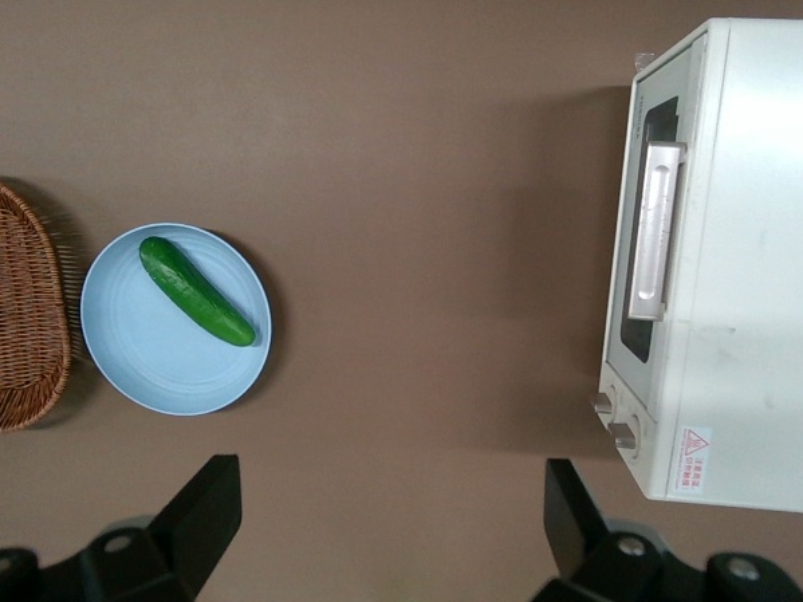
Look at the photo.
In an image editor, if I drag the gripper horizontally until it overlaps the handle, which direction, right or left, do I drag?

right

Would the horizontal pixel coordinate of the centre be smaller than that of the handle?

yes

